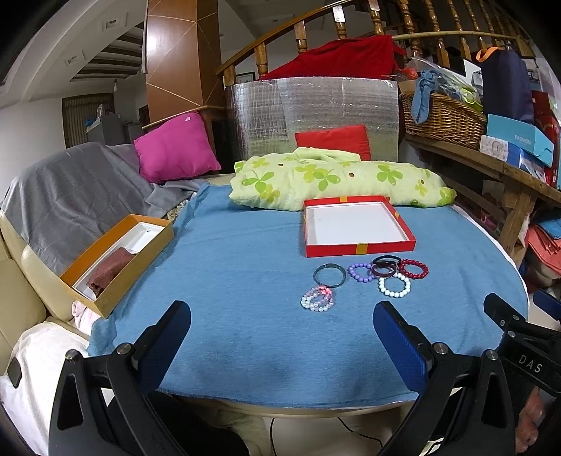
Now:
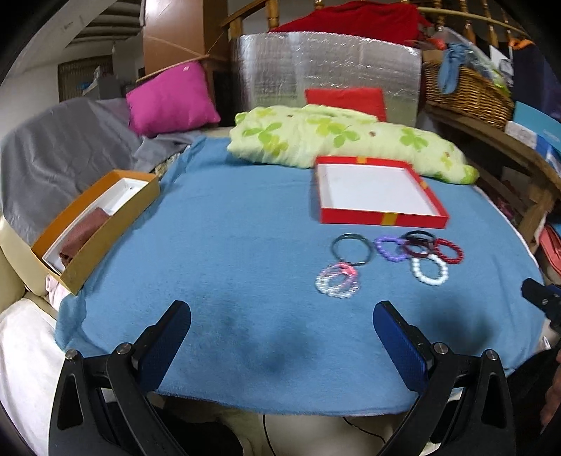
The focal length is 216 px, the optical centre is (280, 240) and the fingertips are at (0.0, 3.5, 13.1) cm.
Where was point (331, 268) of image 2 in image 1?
[313, 290]
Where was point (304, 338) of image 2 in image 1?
[293, 341]
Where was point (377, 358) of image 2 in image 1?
[349, 353]
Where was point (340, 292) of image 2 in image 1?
[319, 307]
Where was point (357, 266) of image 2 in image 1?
[333, 287]
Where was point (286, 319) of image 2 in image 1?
[279, 329]
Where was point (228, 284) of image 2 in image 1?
[235, 306]
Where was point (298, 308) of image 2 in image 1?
[288, 320]
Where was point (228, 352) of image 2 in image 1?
[237, 355]
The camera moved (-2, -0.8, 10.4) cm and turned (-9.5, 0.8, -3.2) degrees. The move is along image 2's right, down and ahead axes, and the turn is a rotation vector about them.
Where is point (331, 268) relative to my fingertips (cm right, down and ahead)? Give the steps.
Match in image 1: (313, 290)
Lens distortion: small
With the camera's turn undone = (313, 290) rotated by (9.5, -0.8, 3.2) degrees = (307, 255)
Shift in x = 307 - 331 = -24 px
Pixels from centre = 307 - 280 = 27 px
Depth = (focal length · move right - pixels from centre · move ahead) / shift = (216 · (-2) - 27 · 10.4) / (-24) = (-432 - 280.8) / (-24) = -712.8 / (-24) = 29.7 cm
Right of the camera ≈ 7.2 cm
Down from the camera ≈ 3.9 cm
From the fingertips = (right, down, depth) - fingertips = (7.2, 3.9, 29.7) - (0.0, 3.5, 13.1) = (7.2, 0.4, 16.6) cm
Between the fingers? no
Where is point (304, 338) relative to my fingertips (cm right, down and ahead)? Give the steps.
Match in image 1: (293, 341)
Lens distortion: small
With the camera's turn undone = (293, 341) rotated by (9.5, -0.8, 3.2) degrees = (285, 301)
Shift in y = 301 - 338 = -37 px
Pixels from centre = 301 - 240 = 61 px
Depth = (focal length · move down - pixels from centre · move ahead) / shift = (216 · (-0.8) - 61 · 10.4) / (-37) = (-172.8 - 634.4) / (-37) = -807.2 / (-37) = 21.8 cm
Right of the camera ≈ 2.6 cm
Down from the camera ≈ 10.7 cm
From the fingertips = (right, down, depth) - fingertips = (2.6, 10.7, 21.8) - (0.0, 3.5, 13.1) = (2.6, 7.2, 8.7) cm
Between the fingers? no
